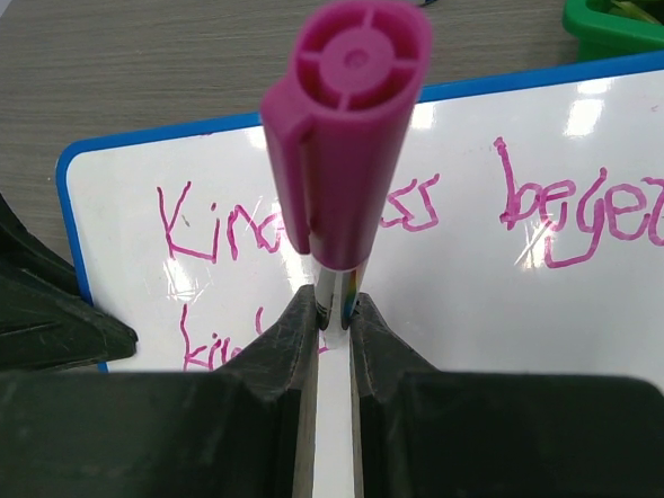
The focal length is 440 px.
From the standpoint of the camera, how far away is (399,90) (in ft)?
0.148

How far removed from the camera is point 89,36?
1.667 feet

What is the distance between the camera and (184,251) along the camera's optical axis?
0.682 feet

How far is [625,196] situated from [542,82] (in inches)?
1.91

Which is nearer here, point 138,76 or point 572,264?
point 572,264

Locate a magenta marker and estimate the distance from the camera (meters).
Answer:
(344,159), 0.049 meters

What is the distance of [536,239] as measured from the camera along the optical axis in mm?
160

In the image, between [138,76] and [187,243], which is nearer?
[187,243]

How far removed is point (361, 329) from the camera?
106 mm

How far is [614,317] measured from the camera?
157mm

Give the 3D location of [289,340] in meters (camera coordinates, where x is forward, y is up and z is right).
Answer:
(0.098, -0.020, -0.009)

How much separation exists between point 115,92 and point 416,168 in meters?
0.401

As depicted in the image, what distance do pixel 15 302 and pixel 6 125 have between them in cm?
38.7

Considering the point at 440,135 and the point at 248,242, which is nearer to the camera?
the point at 440,135

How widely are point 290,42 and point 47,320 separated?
0.308 m

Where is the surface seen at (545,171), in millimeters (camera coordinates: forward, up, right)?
(155, 28, 76)

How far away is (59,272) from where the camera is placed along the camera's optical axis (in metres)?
0.234

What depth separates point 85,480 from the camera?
30 millimetres
